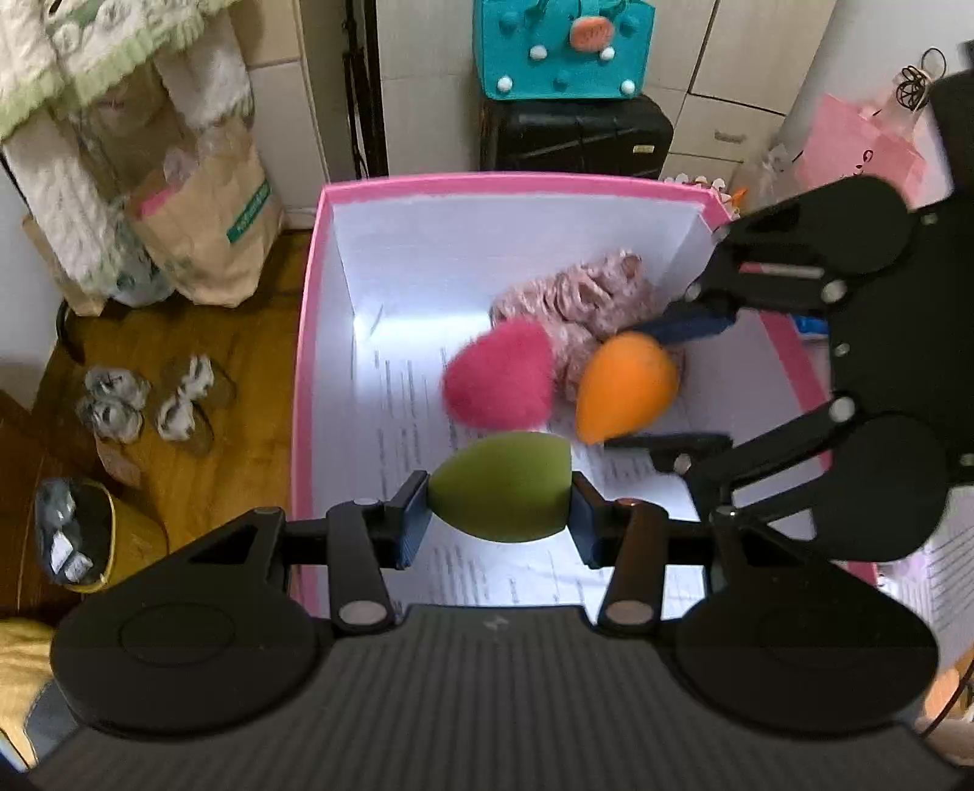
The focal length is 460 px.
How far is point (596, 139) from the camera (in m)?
0.730
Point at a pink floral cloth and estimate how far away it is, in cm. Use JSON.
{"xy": [579, 299], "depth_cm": 24.1}
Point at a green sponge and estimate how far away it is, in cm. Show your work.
Pixel: (501, 487)
Edges: (428, 487), (570, 487)
Size in the image = 570 - 428 = 142 px
Physical size ≈ 4.6 cm
Distance = focal length * physical size / size in the image = 460 * 4.6 / 142 = 14.9 cm
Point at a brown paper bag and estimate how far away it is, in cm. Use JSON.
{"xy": [206, 231], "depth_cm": 73.7}
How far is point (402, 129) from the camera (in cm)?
88.4
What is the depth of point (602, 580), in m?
0.219
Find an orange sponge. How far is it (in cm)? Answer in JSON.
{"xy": [627, 383], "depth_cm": 17.7}
